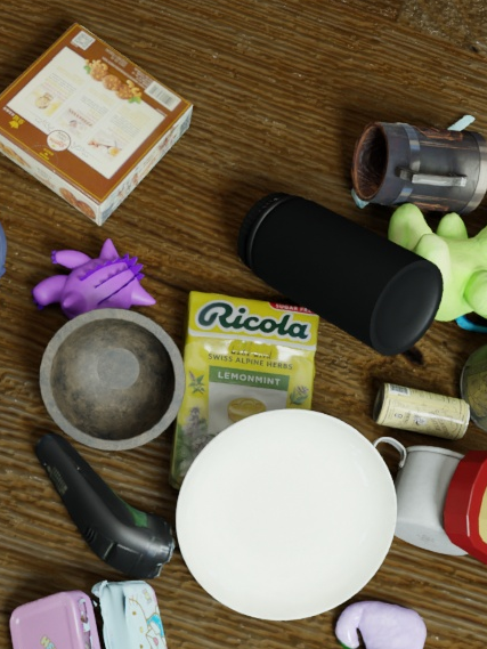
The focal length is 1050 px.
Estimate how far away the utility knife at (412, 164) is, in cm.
105.0
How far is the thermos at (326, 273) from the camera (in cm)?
92.0
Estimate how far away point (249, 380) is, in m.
0.900
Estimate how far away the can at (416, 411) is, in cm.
94.9
